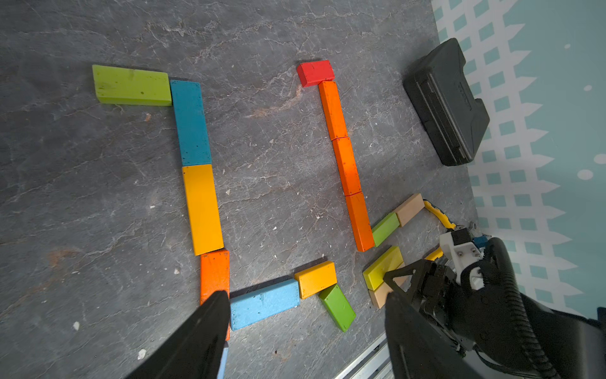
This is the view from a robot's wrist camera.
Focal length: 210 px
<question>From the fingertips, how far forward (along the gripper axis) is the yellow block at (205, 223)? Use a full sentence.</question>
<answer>The fingertips would draw even with the yellow block at (205, 223) after a forward move of 12 cm.</answer>
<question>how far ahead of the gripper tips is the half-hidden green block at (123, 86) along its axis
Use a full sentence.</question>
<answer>The forward distance from the fingertips along the gripper's axis to the half-hidden green block at (123, 86) is 16 cm.</answer>
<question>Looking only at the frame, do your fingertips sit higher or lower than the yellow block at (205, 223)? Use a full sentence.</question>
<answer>The fingertips are lower in the frame.</answer>
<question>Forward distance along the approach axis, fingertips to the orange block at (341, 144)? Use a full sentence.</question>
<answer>Counting only the direction the gripper points, the orange block at (341, 144) is ahead of the jaw tips by 28 cm.</answer>
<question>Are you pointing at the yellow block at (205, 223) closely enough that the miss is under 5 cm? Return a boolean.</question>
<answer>False</answer>
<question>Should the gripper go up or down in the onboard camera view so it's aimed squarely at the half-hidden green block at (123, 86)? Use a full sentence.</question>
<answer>In the gripper's camera frame, the direction toward the half-hidden green block at (123, 86) is up.</answer>
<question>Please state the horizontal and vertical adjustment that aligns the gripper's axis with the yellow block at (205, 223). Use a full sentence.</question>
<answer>Move the gripper 11 cm to the left and 5 cm down.</answer>
